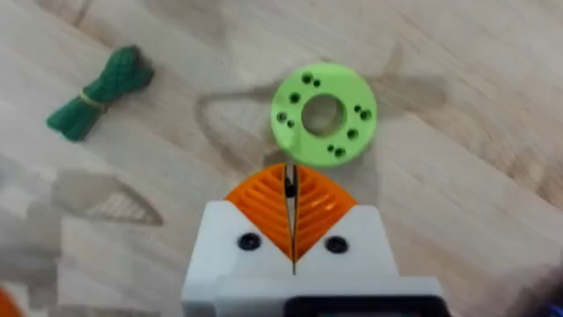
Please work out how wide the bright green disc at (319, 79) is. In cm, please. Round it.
Approximately 9 cm
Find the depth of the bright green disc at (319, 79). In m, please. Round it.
Approximately 0.26 m
